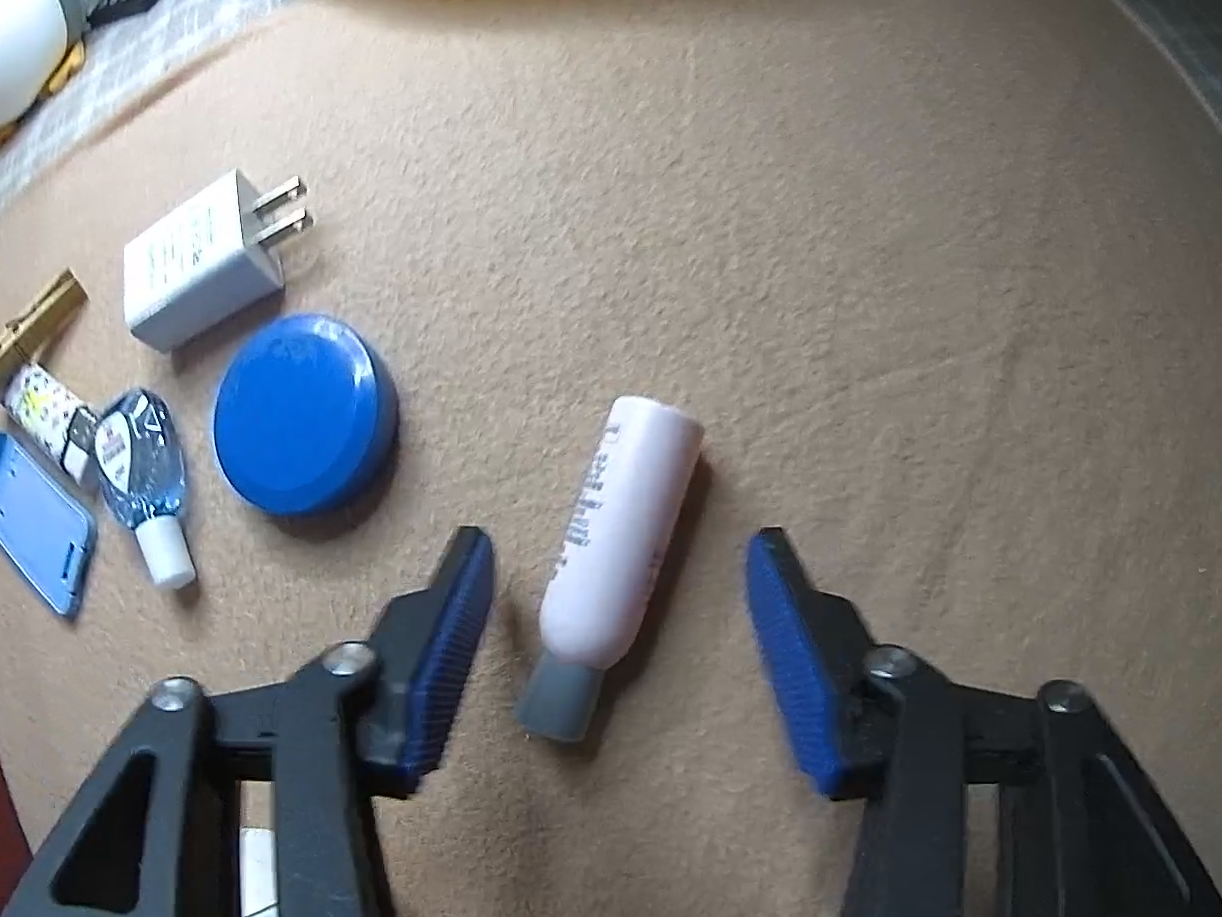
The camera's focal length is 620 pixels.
hey, quick one: which side does the charger need to scoot toward to be centred horizontally in the picture?
Options: right | left
Answer: right
If the robot picked up the charger, which way would it have to carry it in the image to reach the blue lid, down or up?
Options: down | up
Answer: down
To place the small sanitiser at the charger, would a person move it down or up in the picture?
Options: down | up
Answer: up
